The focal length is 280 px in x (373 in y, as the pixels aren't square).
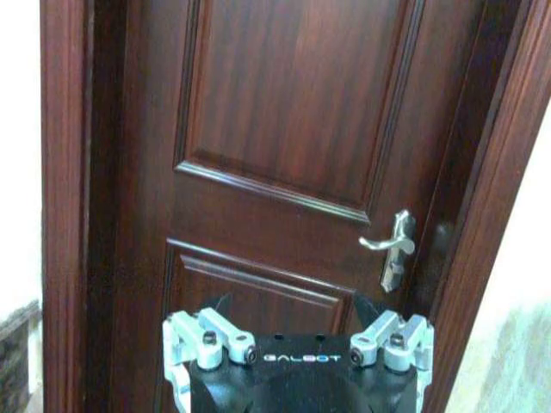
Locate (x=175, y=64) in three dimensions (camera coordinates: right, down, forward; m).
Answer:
(-0.216, -0.224, 0.586)

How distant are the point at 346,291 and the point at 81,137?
596 mm

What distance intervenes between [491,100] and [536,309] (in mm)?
327

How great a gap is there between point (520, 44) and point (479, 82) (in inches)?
2.80

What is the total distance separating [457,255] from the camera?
52.8 cm

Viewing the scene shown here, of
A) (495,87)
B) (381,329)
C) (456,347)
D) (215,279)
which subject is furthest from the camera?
(215,279)

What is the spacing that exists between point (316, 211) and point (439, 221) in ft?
0.835

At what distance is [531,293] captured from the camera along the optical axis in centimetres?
54.6

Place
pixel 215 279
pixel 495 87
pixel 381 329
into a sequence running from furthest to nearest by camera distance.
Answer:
pixel 215 279, pixel 495 87, pixel 381 329

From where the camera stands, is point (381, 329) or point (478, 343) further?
point (478, 343)

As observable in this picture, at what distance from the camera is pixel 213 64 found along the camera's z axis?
58.7 cm

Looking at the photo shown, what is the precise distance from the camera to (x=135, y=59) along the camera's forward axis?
582 mm

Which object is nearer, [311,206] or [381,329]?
[381,329]

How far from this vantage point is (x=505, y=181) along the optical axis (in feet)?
1.610

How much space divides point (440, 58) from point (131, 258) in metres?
0.754

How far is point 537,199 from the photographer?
51.4 cm

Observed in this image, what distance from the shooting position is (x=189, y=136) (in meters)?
0.615

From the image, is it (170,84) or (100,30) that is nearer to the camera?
(100,30)

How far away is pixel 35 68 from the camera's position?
1.679 feet

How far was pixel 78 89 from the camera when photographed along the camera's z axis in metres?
0.498

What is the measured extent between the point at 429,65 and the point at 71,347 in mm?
865

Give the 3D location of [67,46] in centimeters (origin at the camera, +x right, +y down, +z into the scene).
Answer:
(-36.5, -20.9, 48.5)

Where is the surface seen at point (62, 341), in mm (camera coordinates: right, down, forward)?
(-458, 212, 593)
